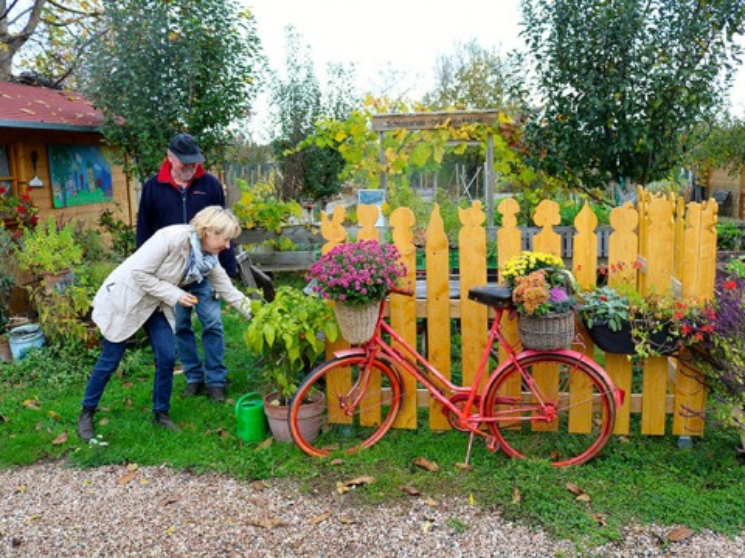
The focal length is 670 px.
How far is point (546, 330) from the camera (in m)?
3.71
